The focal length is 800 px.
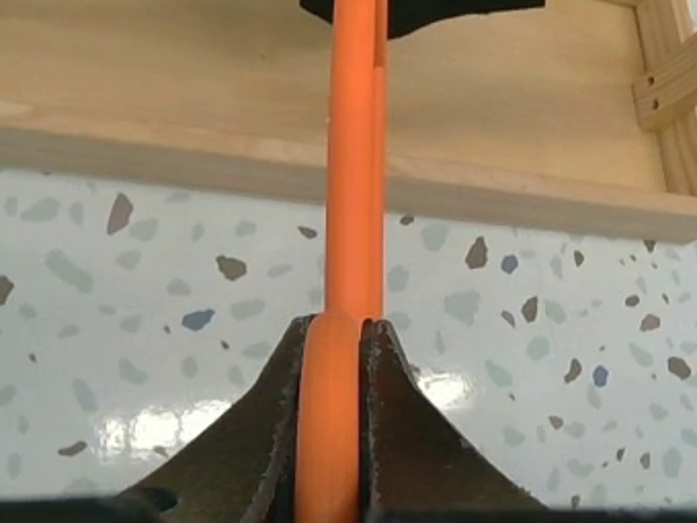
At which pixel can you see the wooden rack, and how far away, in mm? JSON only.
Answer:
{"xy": [240, 31], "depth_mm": 548}

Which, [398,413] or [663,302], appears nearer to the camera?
[398,413]

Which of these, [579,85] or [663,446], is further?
[579,85]

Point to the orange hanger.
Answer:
[357, 111]

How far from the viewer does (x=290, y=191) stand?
51.1 centimetres

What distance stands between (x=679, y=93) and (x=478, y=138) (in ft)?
0.552

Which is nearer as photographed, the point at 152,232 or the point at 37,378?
the point at 37,378

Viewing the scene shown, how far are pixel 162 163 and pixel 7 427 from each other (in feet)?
0.539

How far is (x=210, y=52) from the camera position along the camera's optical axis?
534mm

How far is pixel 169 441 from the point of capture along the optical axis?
0.455 m

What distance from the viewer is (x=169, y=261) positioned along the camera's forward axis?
48.7 centimetres

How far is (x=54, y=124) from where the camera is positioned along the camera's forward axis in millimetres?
437

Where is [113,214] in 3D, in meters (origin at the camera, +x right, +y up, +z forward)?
(-0.140, 0.029, 0.485)

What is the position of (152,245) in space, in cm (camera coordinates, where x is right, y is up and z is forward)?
(-11.7, 1.0, 48.7)

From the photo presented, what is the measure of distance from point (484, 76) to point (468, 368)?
0.226m

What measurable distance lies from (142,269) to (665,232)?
38.2 centimetres

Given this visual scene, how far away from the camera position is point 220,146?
464 millimetres

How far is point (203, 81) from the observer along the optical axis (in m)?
0.526

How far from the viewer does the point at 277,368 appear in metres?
0.120
